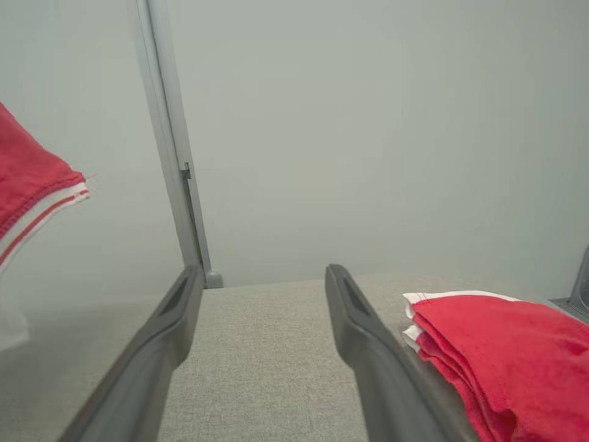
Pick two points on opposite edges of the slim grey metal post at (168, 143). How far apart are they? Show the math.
Real size ≈ 6.6 cm
Edge pixels: (157, 146), (188, 140)
Size in the image = √((188 - 157)² + (146 - 140)²) = 32 px
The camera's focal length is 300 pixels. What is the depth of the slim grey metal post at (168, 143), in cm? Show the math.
Depth = focal length × real size / size in the image = 300 × 6.6 / 32 = 61.9 cm
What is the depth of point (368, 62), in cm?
55.9
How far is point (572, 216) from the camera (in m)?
0.667
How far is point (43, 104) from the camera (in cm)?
58.8
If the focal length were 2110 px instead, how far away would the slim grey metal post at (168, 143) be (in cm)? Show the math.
Depth = focal length × real size / size in the image = 2110 × 6.6 / 32 = 435.2 cm
